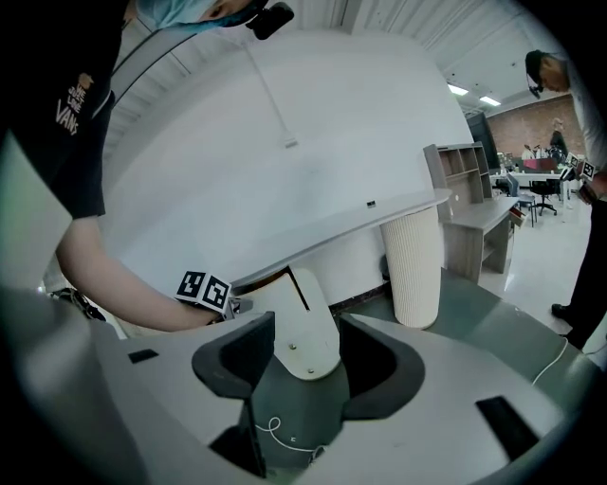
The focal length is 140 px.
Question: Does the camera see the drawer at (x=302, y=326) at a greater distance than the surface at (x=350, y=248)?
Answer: no

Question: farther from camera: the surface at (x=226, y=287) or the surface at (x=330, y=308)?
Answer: surface at (x=330, y=308)

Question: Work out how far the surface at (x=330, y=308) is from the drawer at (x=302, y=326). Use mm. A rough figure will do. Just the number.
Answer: 688

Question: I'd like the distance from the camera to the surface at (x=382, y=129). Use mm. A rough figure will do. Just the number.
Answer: 830

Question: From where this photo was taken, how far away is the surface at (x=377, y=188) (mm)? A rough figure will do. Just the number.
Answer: 935

